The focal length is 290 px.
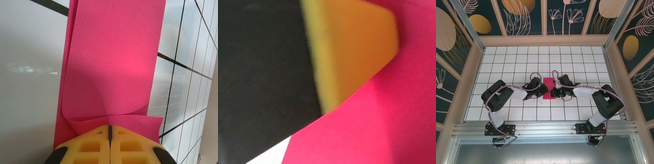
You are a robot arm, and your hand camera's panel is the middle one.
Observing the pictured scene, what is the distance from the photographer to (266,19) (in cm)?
7.6

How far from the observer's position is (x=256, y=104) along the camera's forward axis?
3.09 inches

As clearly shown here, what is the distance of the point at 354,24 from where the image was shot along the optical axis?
8.5 cm

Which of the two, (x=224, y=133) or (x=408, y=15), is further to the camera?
(x=408, y=15)

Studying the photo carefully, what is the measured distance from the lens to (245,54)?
76mm

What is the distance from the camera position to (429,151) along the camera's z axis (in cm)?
10.2

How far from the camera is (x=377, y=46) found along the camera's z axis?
0.307ft

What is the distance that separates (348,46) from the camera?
0.272ft

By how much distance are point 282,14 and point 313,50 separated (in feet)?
0.039

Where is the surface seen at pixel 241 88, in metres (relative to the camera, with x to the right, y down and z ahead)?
(-0.023, 0.002, 0.077)

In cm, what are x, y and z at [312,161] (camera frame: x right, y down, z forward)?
(-0.7, 4.0, 14.4)

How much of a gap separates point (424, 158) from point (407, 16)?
5.2cm

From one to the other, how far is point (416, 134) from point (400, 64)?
2.6cm

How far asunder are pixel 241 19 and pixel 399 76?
0.198ft

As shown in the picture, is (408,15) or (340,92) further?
(408,15)

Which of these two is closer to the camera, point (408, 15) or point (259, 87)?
point (259, 87)

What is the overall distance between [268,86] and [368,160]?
2.46 inches

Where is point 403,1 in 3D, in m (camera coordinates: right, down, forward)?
(0.028, -0.029, 0.104)

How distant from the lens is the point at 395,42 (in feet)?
0.334

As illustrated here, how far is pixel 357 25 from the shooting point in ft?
0.283

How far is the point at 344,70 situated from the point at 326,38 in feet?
0.035
